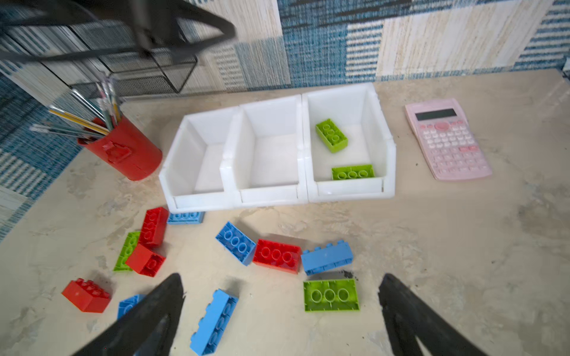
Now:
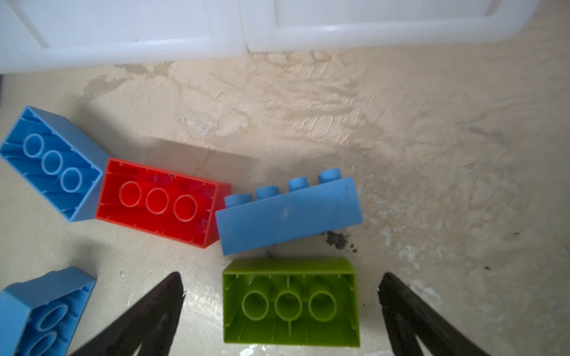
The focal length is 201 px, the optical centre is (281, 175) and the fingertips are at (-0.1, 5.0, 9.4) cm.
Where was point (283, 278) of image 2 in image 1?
[326, 283]
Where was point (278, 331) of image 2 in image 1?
[326, 306]
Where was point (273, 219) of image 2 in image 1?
[321, 256]
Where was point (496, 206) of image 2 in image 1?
[414, 257]
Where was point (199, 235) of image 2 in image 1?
[293, 267]
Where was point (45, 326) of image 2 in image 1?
[224, 312]
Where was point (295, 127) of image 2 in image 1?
[326, 227]
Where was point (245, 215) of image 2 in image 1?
[312, 255]
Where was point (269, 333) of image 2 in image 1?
[323, 307]
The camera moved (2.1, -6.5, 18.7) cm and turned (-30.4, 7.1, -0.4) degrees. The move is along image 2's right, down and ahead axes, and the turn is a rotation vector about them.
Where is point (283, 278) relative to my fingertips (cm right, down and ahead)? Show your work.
In image 1: (326, 283)
Lens distortion: small, but non-square pixels can throw off triangulation
Estimated depth ≈ 10.3 cm
Right of the camera ≈ 0.1 cm
Down from the camera ≈ 5.0 cm
Offset = (right, down, depth) − fingertips = (0.1, 5.0, 10.3) − (-0.1, 5.0, 9.4) = (0.2, 0.0, 0.9) cm
Would the fingertips close on that exact spot? maybe
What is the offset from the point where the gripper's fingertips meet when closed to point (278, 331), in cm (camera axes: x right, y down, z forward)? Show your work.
In image 1: (326, 306)
Lens distortion: small
Corrected for the turn = (326, 306) rotated by (30.4, -7.1, 0.4) degrees = (294, 184)
Parallax in y = 184 − 331 = -147 px
Pixels from centre = 184 − 175 = 9 px
Depth = (focal length × move down − pixels from centre × move ahead) / parallax = (201 × (-6.5) − 9 × 18.7) / (-147) = (-1306.5 − 168.3) / (-147) = -1474.8 / (-147) = 10.0 cm
Right of the camera ≈ -0.1 cm
Down from the camera ≈ 7.3 cm
Offset = (right, down, depth) − fingertips = (-0.1, 7.3, 10.0) − (-0.1, 5.0, 9.4) = (0.0, 2.3, 0.6) cm
Would the fingertips close on that exact spot? no
